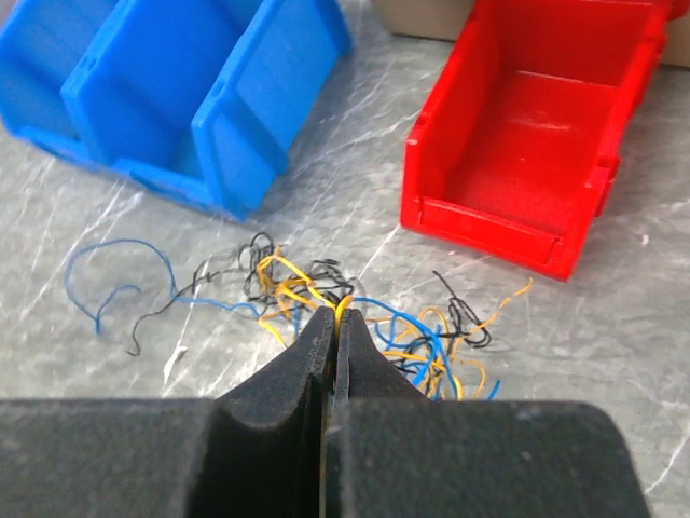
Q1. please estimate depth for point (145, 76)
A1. about 0.426m

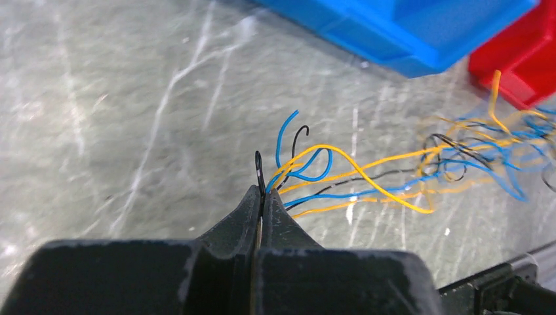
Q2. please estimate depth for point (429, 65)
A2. about 0.227m

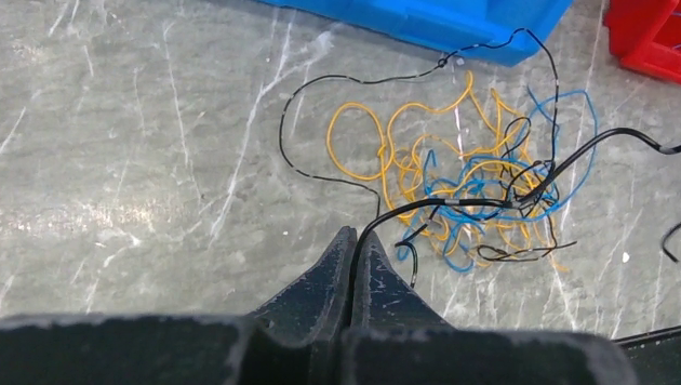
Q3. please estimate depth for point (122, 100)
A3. about 0.311m

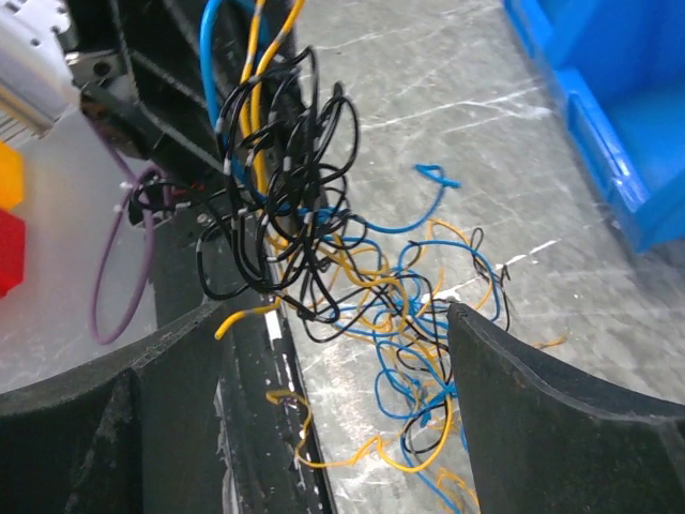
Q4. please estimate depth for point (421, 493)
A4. about 0.293m

